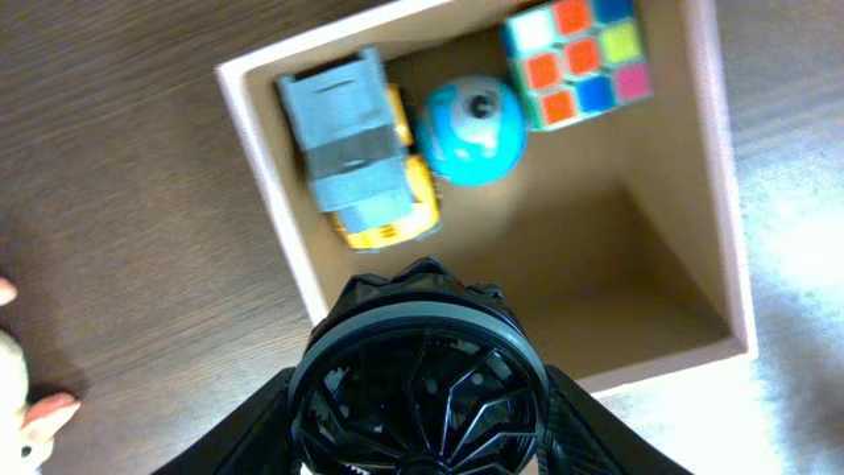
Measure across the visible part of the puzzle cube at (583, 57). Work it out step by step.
Physical size ≈ 6.2 cm
Endpoints: (511, 75), (641, 44)
Size in pixels = √((641 − 511)² + (75 − 44)²) = 134 px
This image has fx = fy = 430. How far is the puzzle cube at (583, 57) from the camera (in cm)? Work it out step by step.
Distance from the camera = focal length × physical size / size in pixels = 430 × 6.2 / 134 = 19.9 cm
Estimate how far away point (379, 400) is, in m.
0.079
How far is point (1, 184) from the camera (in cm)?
28.5
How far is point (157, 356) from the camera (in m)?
0.311
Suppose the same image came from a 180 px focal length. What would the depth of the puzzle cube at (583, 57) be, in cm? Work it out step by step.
Distance from the camera = focal length × physical size / size in pixels = 180 × 6.2 / 134 = 8.3 cm
